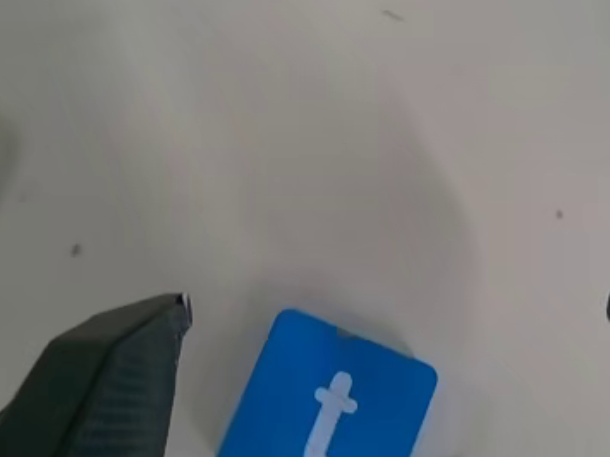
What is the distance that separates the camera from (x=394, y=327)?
0.149m

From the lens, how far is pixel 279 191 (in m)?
0.161

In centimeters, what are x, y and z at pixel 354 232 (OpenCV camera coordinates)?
(1.2, 0.1, 15.7)

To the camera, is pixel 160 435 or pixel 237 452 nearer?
pixel 160 435

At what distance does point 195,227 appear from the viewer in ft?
0.516

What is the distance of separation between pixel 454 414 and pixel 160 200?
82 millimetres

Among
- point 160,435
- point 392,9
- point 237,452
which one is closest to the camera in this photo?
point 160,435

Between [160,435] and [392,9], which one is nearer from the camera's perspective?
[160,435]

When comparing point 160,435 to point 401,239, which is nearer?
point 160,435

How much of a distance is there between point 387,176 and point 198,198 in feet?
0.147

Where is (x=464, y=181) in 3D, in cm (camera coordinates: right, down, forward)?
(3.9, -1.2, 16.4)

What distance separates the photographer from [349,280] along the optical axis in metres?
0.153

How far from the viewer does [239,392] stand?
142 mm

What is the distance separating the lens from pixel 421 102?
0.170 m

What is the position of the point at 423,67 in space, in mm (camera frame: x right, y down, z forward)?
(30, -41, 173)

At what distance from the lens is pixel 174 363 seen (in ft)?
0.330

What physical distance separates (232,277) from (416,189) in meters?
0.048

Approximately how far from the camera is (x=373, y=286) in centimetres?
15.3

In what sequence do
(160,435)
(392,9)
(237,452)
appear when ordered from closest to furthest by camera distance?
(160,435) < (237,452) < (392,9)

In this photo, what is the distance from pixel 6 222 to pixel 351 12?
3.82 inches

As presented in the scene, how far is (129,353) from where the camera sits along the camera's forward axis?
3.17 inches
